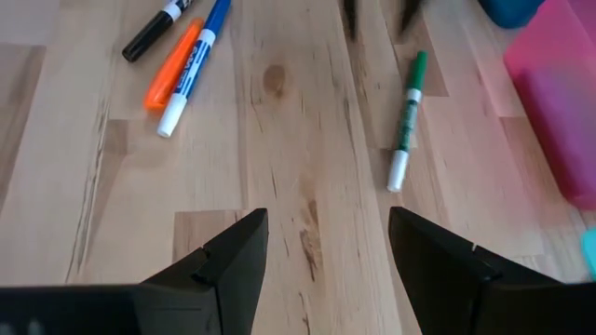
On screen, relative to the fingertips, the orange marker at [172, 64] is higher.
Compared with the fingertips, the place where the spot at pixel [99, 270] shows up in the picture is lower.
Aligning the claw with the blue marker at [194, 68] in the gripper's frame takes 8.8 centimetres left and 4.6 centimetres up.
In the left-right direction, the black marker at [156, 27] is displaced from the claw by 11.8 centimetres left.
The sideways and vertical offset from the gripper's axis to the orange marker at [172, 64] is 10.2 centimetres left and 4.9 centimetres up.
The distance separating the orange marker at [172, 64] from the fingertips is 16.7 centimetres.
